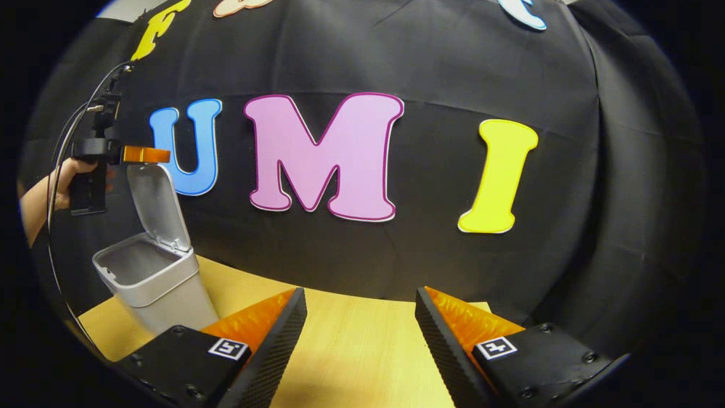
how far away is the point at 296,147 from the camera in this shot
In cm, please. 46.9
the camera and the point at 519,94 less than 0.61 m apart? yes
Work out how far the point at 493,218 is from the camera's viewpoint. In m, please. 0.486
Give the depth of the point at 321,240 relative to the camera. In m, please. 0.576
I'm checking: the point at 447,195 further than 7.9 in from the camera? yes
